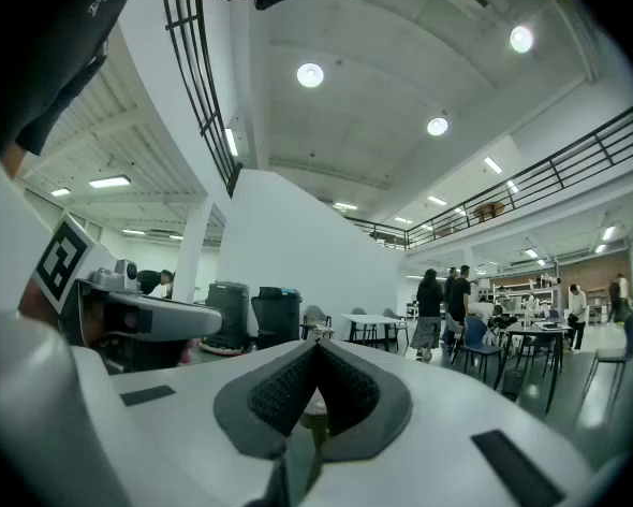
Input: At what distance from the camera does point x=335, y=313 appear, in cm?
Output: around 300.1 cm
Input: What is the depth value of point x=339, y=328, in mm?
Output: around 2949 mm
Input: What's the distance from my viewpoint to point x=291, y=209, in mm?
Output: around 3230 mm
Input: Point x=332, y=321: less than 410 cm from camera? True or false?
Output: true
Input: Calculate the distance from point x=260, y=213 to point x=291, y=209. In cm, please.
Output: around 62.6 cm
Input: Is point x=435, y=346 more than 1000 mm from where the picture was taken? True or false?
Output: true
